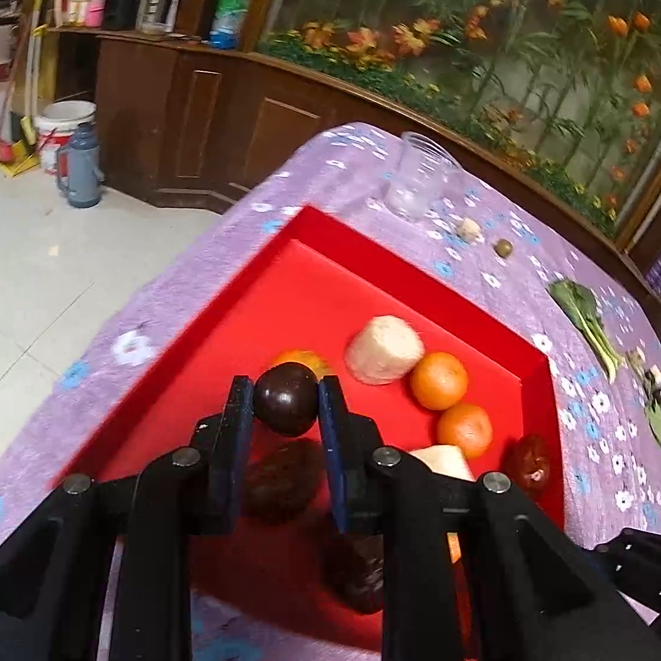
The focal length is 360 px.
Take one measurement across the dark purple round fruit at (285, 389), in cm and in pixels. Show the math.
True size ≈ 2.6 cm
Edge pixels: (285, 362), (285, 436)
Size in the image = 436 − 362 = 74 px
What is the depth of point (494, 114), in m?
1.100
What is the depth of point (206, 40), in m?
1.154
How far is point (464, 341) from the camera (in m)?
0.262
